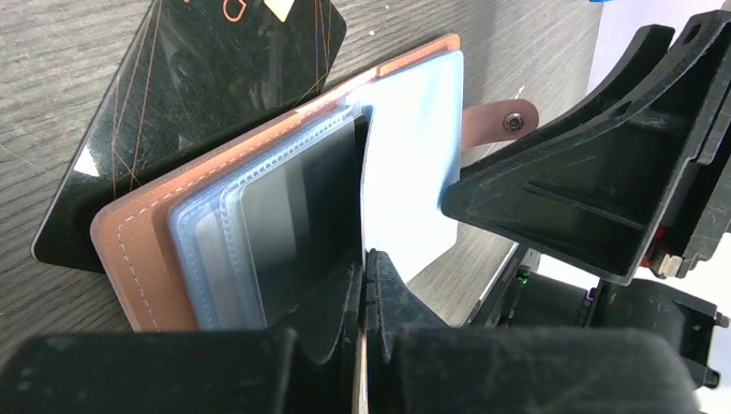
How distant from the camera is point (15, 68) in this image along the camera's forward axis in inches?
2.86

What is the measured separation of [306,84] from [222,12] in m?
0.033

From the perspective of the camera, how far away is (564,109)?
0.458m

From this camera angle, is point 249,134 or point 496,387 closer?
point 496,387

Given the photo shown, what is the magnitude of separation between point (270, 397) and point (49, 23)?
0.247ft

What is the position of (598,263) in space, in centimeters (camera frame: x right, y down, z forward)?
(9.3, 2.2, 18.3)

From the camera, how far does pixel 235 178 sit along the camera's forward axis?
0.105 metres

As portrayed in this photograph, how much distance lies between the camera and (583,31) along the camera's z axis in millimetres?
441

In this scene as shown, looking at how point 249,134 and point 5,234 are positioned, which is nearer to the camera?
point 5,234

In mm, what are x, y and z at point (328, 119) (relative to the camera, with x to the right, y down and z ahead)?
(-11, -25, 132)

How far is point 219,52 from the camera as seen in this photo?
0.337ft

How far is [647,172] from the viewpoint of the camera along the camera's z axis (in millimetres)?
174

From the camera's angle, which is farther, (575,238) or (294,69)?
(575,238)

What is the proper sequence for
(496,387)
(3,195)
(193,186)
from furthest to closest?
(193,186), (3,195), (496,387)

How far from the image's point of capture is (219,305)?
0.353ft

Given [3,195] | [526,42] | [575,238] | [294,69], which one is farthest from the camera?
[526,42]

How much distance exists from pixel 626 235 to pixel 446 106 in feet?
0.288

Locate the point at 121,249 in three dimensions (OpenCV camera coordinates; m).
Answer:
(-0.047, 0.008, 0.089)

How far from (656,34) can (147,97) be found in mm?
214

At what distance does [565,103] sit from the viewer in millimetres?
450

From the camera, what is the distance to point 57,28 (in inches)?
2.99
